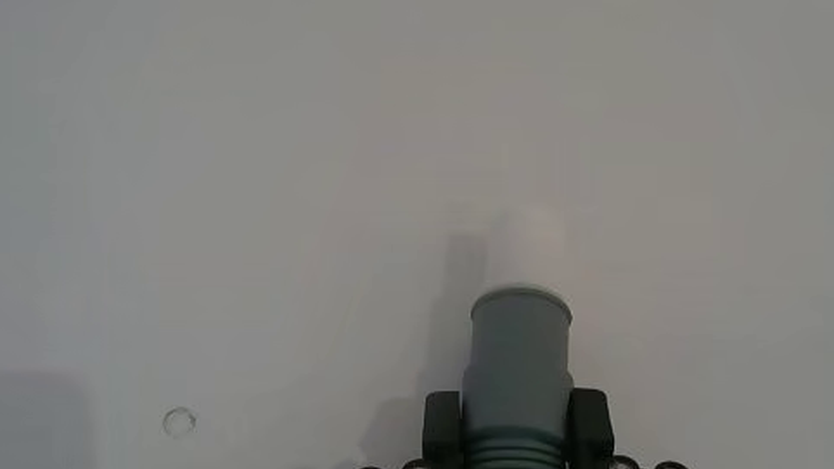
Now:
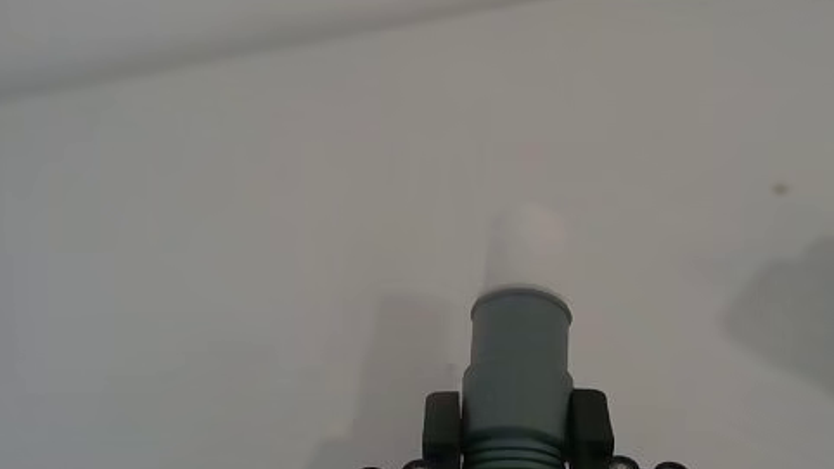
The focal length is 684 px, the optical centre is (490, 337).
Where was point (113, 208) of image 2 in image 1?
[153, 37]
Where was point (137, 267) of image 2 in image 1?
[171, 102]
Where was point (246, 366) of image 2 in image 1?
[273, 220]
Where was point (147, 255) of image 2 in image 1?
[183, 91]
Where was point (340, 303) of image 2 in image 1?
[382, 169]
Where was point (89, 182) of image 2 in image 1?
[130, 6]
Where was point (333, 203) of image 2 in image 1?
[389, 63]
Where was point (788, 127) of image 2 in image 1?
out of view
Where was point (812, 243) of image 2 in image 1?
out of view
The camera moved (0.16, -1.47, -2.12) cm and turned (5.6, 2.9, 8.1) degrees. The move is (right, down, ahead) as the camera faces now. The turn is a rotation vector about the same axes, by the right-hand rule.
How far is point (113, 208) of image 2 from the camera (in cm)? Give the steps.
Match in image 1: (153, 37)
Lens distortion: small
Without the rotation = (153, 37) rotated by (-5.6, -2.9, -8.1) degrees = (87, 158)
Parallax in y = 158 − 208 = -50 px
Pixels from centre = 158 − 337 = -179 px
Depth = (focal length × move down − pixels from centre × move ahead) / parallax = (684 × (-1.47) − (-179) × (-2.12)) / (-50) = (-1005.48 − 379.48) / (-50) = -1384.96 / (-50) = 27.7 cm
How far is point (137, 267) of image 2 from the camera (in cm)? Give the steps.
Match in image 1: (171, 102)
Lens distortion: small
Without the rotation = (171, 102) rotated by (-5.6, -2.9, -8.1) degrees = (111, 218)
Parallax in y = 218 − 267 = -49 px
Pixels from centre = 218 − 337 = -119 px
Depth = (focal length × move down − pixels from centre × move ahead) / parallax = (684 × (-1.47) − (-119) × (-2.12)) / (-49) = (-1005.48 − 252.28) / (-49) = -1257.76 / (-49) = 25.7 cm
